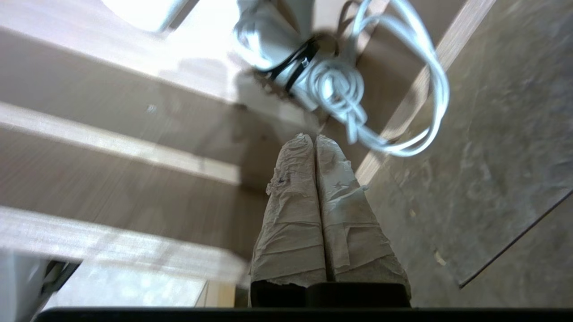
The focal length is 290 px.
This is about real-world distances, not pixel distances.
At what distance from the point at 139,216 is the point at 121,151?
6.7 cm

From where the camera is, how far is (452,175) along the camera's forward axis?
32.4 centimetres

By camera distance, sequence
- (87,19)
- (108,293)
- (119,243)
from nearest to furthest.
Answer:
(119,243), (87,19), (108,293)

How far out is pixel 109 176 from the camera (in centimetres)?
22.0

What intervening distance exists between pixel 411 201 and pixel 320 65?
23.3 cm

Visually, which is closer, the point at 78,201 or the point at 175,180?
the point at 78,201

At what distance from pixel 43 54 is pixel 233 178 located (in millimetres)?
231

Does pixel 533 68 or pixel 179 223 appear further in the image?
pixel 533 68

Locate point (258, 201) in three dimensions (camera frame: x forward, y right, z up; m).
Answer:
(0.266, -0.027, -0.037)

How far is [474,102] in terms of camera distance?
322mm

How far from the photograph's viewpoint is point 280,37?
9.19 inches

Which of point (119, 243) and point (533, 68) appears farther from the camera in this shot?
point (533, 68)

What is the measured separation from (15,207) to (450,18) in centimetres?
32.0

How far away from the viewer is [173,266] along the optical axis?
8.01 inches

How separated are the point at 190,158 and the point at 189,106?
8.7 cm

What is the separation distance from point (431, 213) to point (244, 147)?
0.753 feet

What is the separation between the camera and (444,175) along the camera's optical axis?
0.334 meters

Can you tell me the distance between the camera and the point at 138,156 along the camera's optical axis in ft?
0.797

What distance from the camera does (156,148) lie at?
24.3cm

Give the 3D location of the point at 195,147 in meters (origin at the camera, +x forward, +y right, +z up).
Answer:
(0.263, -0.085, 0.012)

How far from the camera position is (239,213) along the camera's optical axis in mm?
245

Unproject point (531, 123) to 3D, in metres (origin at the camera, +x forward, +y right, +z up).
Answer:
(0.258, 0.218, 0.033)

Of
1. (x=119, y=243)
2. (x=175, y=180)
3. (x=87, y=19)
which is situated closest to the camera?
(x=119, y=243)
